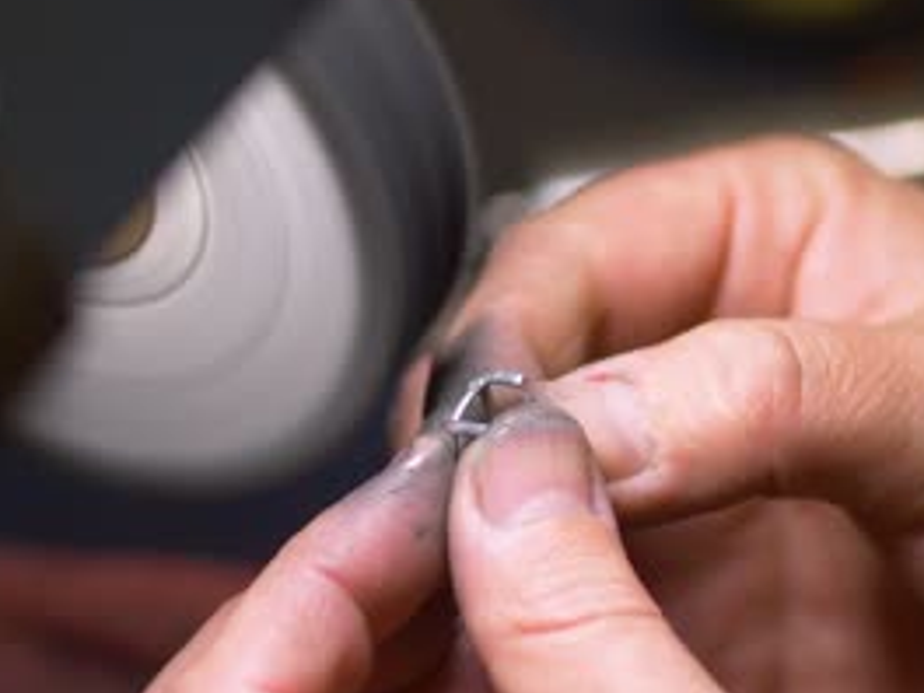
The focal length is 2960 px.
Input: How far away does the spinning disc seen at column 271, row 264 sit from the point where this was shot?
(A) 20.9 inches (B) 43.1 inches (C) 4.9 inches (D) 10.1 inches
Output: (A)
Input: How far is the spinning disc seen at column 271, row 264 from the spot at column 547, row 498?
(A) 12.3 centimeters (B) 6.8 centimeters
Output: (B)
